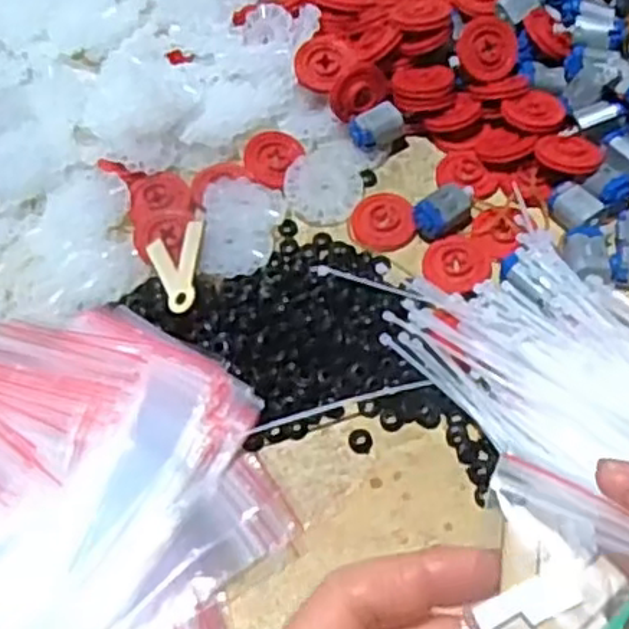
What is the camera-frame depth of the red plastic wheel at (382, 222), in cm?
41.8
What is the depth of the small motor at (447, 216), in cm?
41.2
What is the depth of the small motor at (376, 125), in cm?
44.0
